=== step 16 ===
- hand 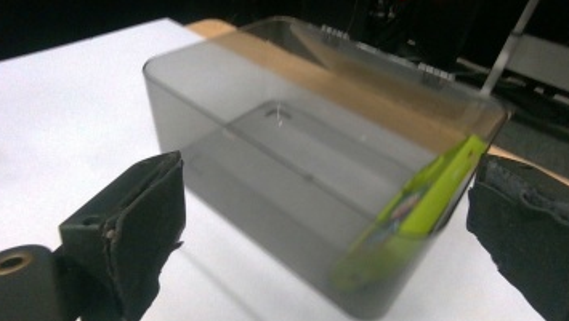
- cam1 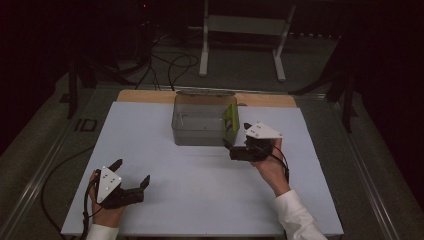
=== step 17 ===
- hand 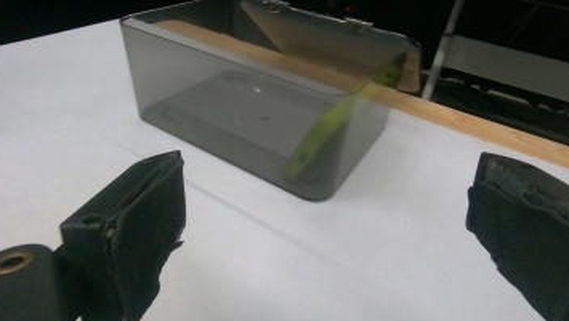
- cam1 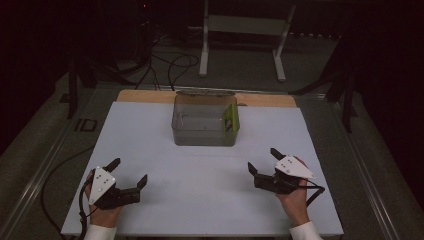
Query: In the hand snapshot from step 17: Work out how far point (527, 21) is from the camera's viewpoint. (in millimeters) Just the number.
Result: 1353
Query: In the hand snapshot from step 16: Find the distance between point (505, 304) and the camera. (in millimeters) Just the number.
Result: 243
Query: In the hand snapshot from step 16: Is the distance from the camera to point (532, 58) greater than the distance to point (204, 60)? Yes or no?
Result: Yes
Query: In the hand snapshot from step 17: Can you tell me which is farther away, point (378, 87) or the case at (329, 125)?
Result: point (378, 87)
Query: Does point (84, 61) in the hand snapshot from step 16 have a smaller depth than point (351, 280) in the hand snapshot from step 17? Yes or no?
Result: No
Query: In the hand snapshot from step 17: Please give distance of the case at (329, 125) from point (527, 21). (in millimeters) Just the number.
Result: 1556
